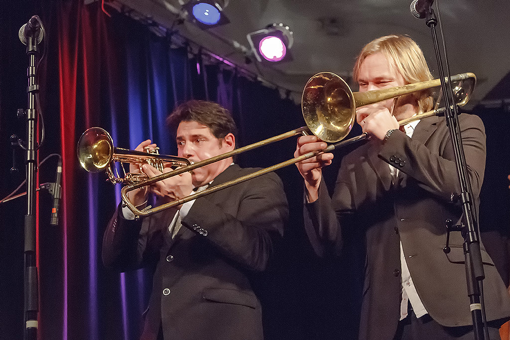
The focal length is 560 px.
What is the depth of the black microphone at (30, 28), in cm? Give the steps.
Opposite edges: (36, 15), (36, 44)
Actual size across the view ≈ 13.6 cm
Size in the image = 44 − 15 = 29 px
Distance = focal length × actual size / size in the image = 560 × 13.6 / 29 = 262.6 cm
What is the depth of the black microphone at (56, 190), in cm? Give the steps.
Opposite edges: (57, 154), (54, 225)
Actual size across the view ≈ 33.8 cm
Size in the image = √((57 − 54)² + (225 − 154)²) = 71 px
Distance = focal length × actual size / size in the image = 560 × 33.8 / 71 = 266.6 cm
